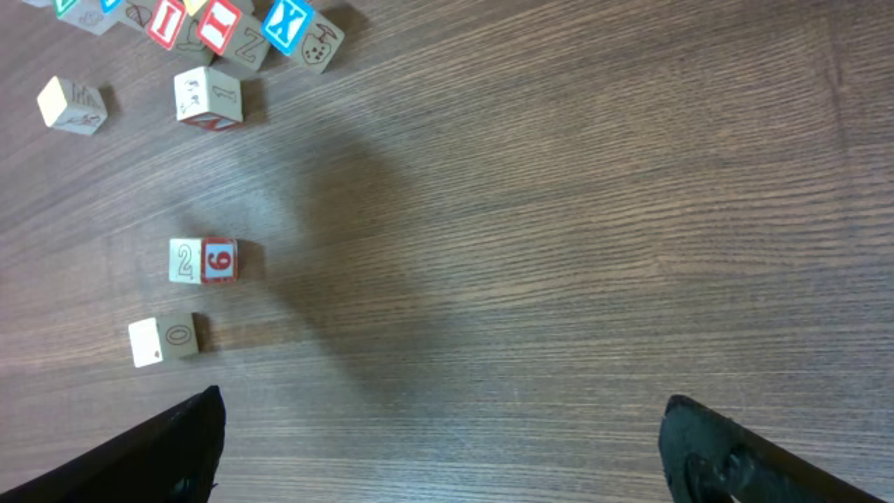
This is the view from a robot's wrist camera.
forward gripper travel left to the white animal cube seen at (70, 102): 0.29 m
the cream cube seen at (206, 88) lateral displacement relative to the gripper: left 0.15 m
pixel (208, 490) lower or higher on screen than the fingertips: lower
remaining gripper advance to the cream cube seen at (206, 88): 0.23 m
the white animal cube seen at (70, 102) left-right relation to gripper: left
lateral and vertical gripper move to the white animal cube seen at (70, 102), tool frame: left 0.29 m, then up 0.03 m
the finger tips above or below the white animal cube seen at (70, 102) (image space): below
